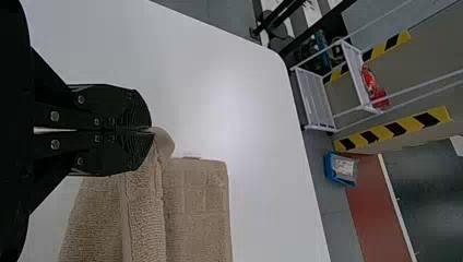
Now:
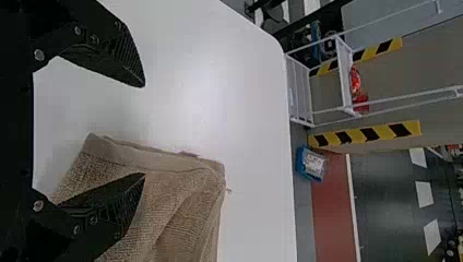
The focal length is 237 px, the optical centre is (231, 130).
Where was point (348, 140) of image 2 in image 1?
[375, 138]
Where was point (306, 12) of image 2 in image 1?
[309, 24]
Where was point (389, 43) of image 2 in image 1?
[396, 37]
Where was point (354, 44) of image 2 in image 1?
[361, 45]
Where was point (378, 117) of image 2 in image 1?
[400, 110]
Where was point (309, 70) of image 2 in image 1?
[322, 77]
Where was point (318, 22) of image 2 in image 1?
[321, 31]
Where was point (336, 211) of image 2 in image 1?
[379, 215]
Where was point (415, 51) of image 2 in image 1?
[425, 40]
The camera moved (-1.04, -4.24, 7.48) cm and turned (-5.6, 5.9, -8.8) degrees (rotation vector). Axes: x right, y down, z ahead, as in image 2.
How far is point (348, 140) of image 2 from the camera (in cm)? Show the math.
Match in image 1: (375, 138)
Lens distortion: small
Without the rotation = (375, 138) rotated by (5.6, -5.9, 8.8) degrees = (342, 134)
Shift in x = 342 - 348 = -6 px, too small to triangulate
Depth ~ 186.2 cm
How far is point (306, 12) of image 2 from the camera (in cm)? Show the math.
Match in image 1: (309, 24)
Lens distortion: small
Without the rotation = (309, 24) rotated by (5.6, -5.9, 8.8) degrees = (303, 11)
Shift in x = 303 - 306 = -3 px, too small to triangulate
Depth ~ 251.0 cm
